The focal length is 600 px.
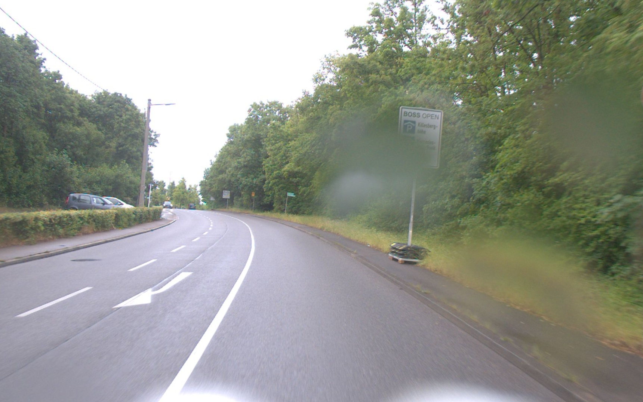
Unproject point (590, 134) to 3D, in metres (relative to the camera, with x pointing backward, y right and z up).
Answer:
(-12.43, 5.54, 1.31)

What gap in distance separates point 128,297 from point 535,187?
33.2 ft

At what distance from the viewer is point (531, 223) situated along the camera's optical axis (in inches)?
569

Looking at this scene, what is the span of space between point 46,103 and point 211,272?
5578 cm

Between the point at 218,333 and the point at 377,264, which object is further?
the point at 377,264

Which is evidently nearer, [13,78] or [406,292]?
[406,292]

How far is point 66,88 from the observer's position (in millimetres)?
76138

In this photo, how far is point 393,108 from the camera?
28900 millimetres

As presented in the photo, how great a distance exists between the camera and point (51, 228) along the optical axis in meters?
22.2

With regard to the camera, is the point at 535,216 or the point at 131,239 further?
the point at 131,239

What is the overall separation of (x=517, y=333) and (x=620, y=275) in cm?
442

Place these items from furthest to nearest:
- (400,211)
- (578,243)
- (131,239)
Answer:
(400,211), (131,239), (578,243)

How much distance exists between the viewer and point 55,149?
6432 centimetres

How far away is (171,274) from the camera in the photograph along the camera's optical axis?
13.8 meters

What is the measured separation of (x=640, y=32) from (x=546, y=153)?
24.1ft

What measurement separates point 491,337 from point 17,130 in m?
53.1

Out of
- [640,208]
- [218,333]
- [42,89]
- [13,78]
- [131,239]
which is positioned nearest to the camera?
[218,333]

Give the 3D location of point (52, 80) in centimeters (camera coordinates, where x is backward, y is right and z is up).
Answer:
(-6655, -2957, 1261)

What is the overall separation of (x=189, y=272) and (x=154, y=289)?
8.77ft

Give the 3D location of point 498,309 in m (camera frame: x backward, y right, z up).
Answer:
(-8.89, 2.62, -1.53)

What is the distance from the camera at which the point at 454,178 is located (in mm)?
22493

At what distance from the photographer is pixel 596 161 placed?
12054mm

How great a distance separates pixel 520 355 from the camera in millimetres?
6169
